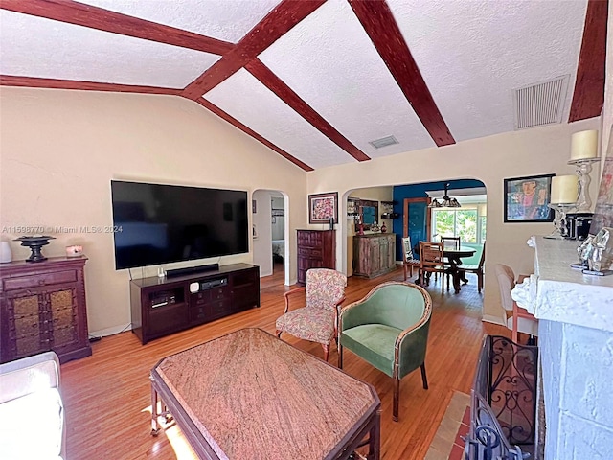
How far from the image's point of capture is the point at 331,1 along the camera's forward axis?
204 cm

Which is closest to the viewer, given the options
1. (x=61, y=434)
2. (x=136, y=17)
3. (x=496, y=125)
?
(x=61, y=434)

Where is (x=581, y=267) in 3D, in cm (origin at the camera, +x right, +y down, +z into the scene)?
(72, 10, 69)

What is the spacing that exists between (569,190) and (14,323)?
440 cm

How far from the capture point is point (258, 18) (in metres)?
2.24

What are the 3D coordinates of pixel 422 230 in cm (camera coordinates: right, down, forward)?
(337, 1, 761)

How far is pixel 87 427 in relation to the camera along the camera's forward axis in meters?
1.81

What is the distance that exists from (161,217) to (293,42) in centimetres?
254

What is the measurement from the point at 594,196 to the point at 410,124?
2.06m

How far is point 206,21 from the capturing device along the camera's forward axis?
7.02ft

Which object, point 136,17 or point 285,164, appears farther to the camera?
point 285,164

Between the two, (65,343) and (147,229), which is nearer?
(65,343)

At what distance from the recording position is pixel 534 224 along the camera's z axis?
127 inches

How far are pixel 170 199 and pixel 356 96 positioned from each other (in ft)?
8.79

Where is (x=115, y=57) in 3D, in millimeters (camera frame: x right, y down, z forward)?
(-1733, -1568, 2381)

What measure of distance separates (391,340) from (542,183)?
2799mm

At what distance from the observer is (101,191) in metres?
3.12

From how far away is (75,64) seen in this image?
2379 mm

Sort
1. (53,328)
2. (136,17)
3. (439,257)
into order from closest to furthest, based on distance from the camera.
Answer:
(136,17)
(53,328)
(439,257)

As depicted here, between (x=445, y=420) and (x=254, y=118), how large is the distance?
410cm

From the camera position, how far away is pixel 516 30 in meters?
1.99

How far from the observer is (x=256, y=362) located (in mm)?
1721

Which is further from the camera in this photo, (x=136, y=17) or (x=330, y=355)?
(x=330, y=355)
